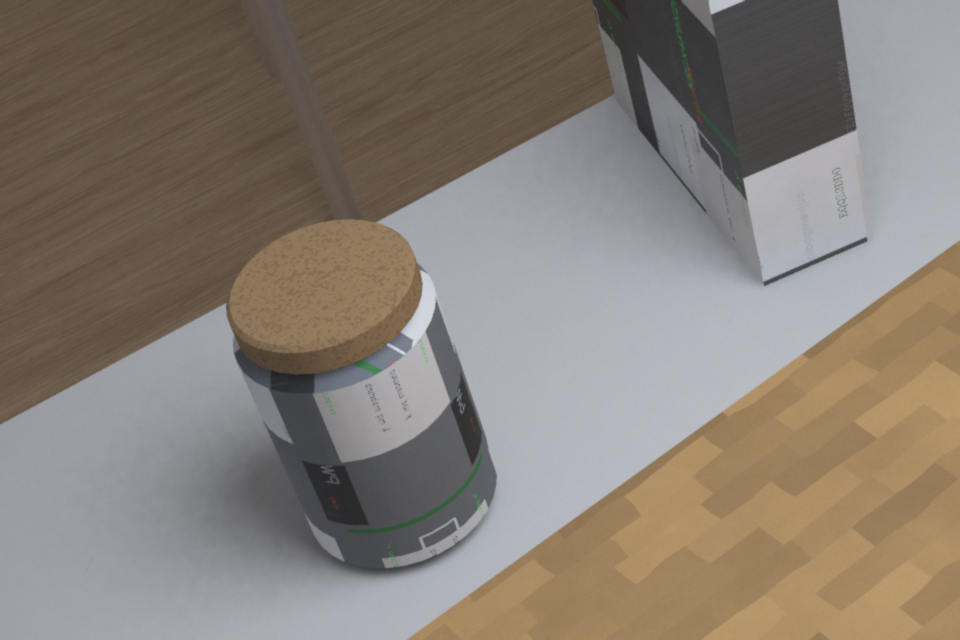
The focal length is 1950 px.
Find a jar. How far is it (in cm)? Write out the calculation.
Position in the image: (362, 392)
Edges: (294, 231), (437, 553)
Size in the image = sqrt((437 - 294)**2 + (553 - 231)**2) = 352 px
Physical size ~ 14.3 cm
Distance = focal length * physical size / size in the image = 1950 * 14.3 / 352 = 79.2 cm
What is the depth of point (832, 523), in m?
0.760
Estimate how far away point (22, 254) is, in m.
2.166
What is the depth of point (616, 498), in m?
0.797
